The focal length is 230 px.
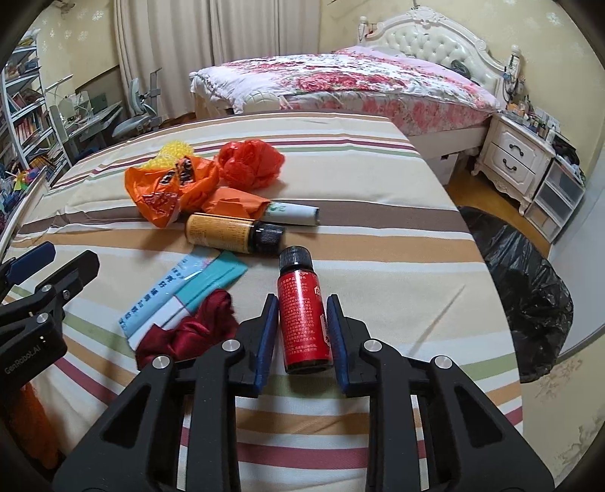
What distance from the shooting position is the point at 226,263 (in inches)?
5.91

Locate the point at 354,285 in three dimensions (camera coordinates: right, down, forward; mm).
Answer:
(31, 26, 140)

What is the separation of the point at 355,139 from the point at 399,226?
159 mm

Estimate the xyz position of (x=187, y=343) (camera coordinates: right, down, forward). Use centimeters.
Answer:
(-5.7, 4.9, 9.7)

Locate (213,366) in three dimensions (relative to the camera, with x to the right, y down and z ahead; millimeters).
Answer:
(-29, 40, 64)

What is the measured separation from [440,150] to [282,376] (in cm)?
130.8

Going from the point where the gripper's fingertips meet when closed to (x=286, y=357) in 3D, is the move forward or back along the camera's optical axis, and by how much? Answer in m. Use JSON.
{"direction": "back", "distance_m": 0.032}

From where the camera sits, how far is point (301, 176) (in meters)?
0.218

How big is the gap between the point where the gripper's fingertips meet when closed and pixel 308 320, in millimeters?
26

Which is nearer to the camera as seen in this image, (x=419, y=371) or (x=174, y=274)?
(x=419, y=371)

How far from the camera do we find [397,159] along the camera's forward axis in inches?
9.45

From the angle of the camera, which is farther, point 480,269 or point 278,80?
point 278,80

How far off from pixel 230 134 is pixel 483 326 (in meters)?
0.367

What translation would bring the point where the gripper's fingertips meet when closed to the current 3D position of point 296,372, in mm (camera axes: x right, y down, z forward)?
(-5, 25, -30)

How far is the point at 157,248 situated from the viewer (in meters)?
0.164

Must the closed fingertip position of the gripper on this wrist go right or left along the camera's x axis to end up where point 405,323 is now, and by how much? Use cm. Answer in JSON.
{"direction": "right", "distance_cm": 5.8}

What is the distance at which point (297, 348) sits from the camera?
0.096 m

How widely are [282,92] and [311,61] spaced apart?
0.827 metres

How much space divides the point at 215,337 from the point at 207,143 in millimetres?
278

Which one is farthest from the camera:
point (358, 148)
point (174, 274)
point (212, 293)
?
point (358, 148)

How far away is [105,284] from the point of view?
0.140 m

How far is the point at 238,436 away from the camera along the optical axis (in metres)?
0.083

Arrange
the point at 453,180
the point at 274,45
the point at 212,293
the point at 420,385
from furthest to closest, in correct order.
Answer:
the point at 274,45 > the point at 453,180 > the point at 212,293 > the point at 420,385

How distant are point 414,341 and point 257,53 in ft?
10.090

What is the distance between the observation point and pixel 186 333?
0.329 ft

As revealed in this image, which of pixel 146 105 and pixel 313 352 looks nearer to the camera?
pixel 313 352

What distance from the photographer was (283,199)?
19.4 centimetres
